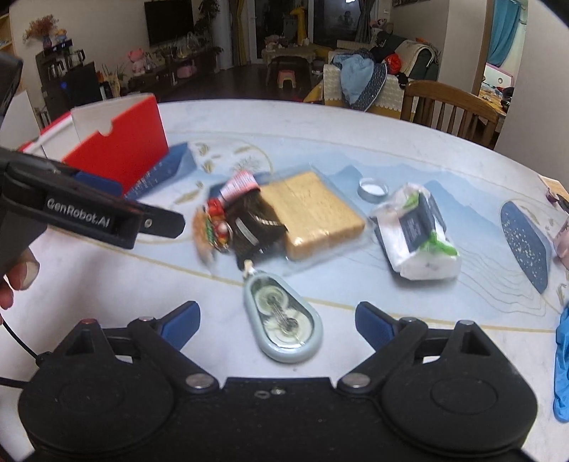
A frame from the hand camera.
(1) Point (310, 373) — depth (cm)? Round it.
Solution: 18 cm
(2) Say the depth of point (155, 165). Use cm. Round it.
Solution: 39 cm
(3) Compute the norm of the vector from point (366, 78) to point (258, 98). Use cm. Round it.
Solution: 153 cm
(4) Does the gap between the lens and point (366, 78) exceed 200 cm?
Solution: No
